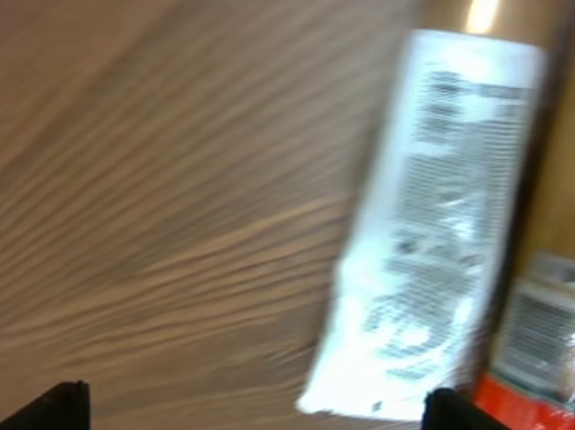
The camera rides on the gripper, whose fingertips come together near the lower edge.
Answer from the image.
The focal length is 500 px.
fingertip advance needed to reach the white barcode label @ (x=544, y=313) = 9.8 cm
the white barcode label @ (x=544, y=313) left-right offset from the jaws = Right by 11.6 cm
